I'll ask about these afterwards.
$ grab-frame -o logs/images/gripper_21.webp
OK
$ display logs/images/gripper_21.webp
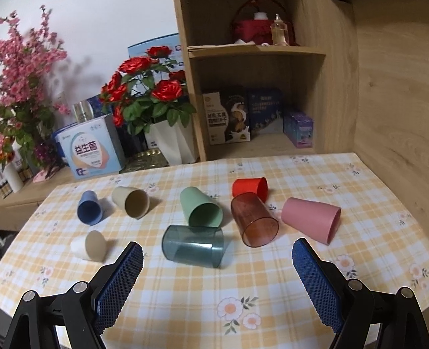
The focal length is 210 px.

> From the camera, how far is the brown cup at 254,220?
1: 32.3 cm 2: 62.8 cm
1
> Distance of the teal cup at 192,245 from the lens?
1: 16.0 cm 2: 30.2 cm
2
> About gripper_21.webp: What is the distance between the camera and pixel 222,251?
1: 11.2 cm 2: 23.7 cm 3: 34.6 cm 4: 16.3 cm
3
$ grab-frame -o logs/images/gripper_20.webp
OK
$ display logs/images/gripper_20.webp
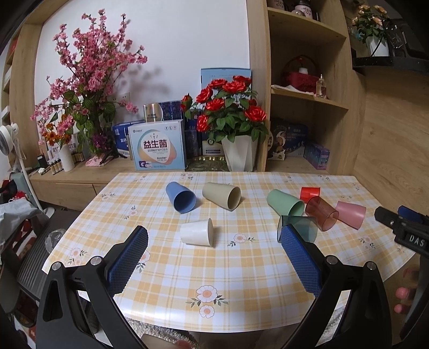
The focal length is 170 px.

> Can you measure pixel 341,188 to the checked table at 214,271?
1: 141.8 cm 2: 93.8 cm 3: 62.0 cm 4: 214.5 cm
3
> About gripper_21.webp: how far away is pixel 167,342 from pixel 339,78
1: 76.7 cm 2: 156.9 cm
1
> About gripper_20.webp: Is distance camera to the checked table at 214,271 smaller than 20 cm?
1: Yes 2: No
2
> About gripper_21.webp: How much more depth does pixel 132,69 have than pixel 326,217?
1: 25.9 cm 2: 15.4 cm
2
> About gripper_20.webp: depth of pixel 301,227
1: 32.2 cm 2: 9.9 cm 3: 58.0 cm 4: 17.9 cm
1
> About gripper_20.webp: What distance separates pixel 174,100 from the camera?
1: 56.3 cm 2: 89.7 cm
2
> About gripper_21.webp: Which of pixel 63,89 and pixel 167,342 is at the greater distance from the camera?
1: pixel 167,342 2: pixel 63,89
2
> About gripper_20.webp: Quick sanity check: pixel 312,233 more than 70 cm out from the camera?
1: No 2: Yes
1
